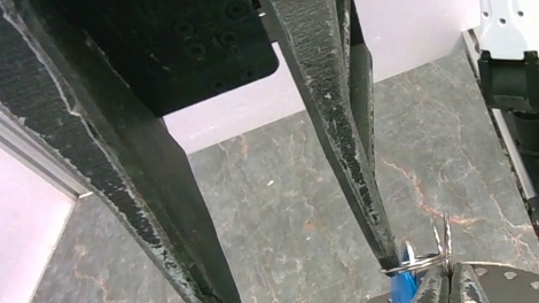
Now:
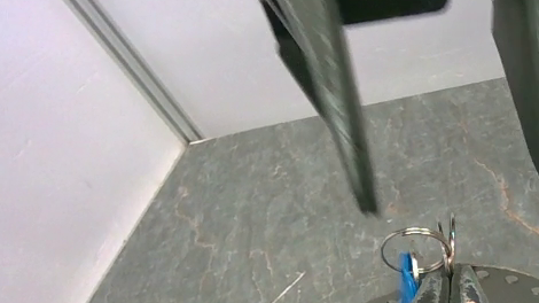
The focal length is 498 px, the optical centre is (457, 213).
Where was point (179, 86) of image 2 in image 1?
hidden
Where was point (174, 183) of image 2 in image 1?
[69, 242]
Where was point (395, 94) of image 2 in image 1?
[293, 108]
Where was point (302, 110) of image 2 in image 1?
[198, 141]
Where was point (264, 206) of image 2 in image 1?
hidden
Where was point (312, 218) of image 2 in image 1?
[228, 251]
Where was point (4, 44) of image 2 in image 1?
out of view
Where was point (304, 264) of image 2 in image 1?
hidden
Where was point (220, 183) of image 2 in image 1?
[122, 233]
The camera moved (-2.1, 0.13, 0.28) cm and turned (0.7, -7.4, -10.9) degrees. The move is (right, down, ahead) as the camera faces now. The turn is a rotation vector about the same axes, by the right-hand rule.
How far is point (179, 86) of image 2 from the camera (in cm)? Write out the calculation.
In image 1: hidden, so can't triangulate
Estimated depth ≈ 87.6 cm
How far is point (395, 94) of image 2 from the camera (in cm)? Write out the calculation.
In image 1: (293, 108)
Lens distortion: small
Without the rotation = (293, 108) rotated by (-0.7, 7.4, 10.9) degrees = (383, 95)
Disparity in x = 383 − 395 = -12 px
Pixels from centre = 383 − 457 = -74 px
Depth = (focal length × move right − pixels from centre × move ahead) ÷ disparity = (498 × (-2.1) − (-74) × 0.28) ÷ (-12) = (-1045.8 − (-20.72)) ÷ (-12) = -1025.08 ÷ (-12) = 85.4 cm
